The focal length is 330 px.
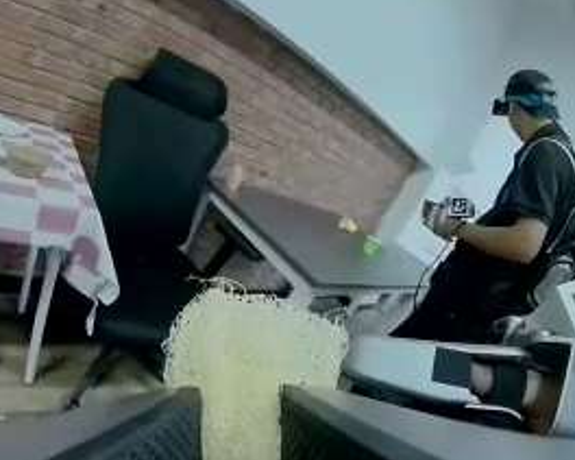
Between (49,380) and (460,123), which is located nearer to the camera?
(49,380)

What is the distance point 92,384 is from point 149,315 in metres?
0.48

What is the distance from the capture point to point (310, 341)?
0.14m

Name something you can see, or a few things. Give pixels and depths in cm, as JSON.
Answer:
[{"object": "scrubber", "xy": [247, 419], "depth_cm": 11.3}]

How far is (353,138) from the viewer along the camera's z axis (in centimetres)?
211.7

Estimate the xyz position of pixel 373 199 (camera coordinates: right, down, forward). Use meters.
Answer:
(0.708, -0.250, 2.680)

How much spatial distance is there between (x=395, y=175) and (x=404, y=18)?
1.32 m

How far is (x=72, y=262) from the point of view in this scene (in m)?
0.69

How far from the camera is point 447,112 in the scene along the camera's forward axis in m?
2.44

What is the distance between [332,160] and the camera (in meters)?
2.09

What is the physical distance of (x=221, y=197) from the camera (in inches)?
52.76

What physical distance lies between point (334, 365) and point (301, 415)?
0.147 feet

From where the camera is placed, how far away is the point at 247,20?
125.7cm

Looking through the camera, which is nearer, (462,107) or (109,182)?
(109,182)

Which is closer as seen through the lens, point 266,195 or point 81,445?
point 81,445

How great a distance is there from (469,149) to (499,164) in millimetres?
308

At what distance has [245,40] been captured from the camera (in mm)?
1300

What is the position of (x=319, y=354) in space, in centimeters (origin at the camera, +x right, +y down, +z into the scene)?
(1.4, 5.4, 13.7)
